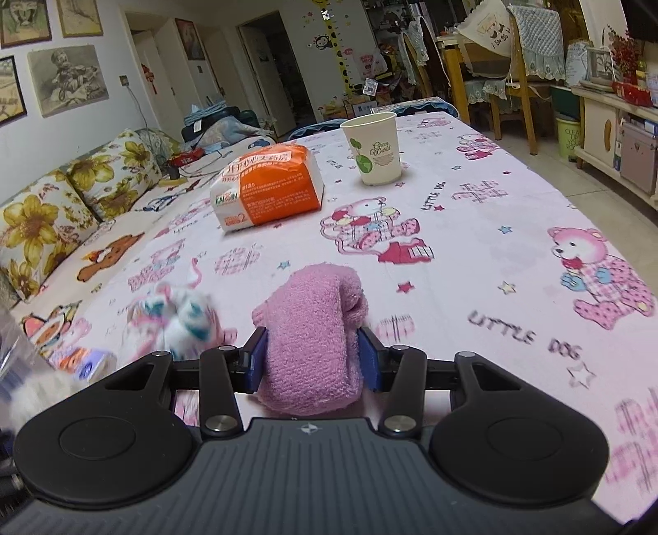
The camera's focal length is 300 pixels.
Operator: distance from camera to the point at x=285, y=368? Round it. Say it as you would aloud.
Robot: Ten centimetres.
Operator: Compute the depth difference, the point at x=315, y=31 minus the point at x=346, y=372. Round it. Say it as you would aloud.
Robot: Two hundred eighty-four centimetres.
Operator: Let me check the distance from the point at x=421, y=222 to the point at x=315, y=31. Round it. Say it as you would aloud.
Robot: Three hundred eighty-three centimetres.
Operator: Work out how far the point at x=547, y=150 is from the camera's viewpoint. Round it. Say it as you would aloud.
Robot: One hundred twenty-three centimetres.
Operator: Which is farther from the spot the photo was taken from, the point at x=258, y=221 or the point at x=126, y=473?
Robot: The point at x=258, y=221.
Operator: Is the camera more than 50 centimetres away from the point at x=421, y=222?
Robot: No.
